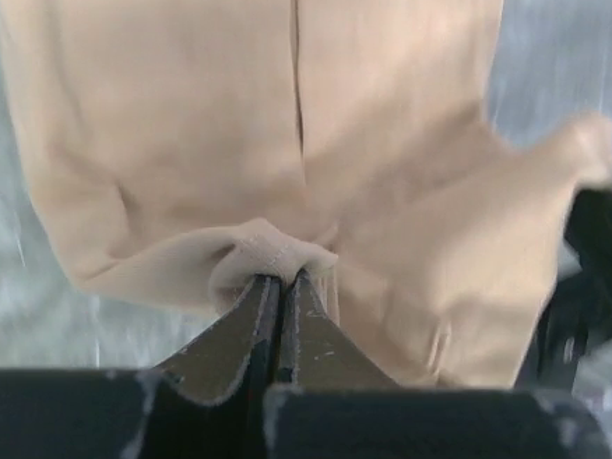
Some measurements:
Question: I want to know how far point <277, 281> is from the camera. Answer in cm. A rough figure will do.
Answer: 13 centimetres.

Question: I want to know how far point <23, 431> is from the camera. Answer in cm. A rough figure will do.
Answer: 3 centimetres.

Question: I want to know how far point <354, 110> is from the camera. Answer in cm. A rough figure will do.
Answer: 25 centimetres.

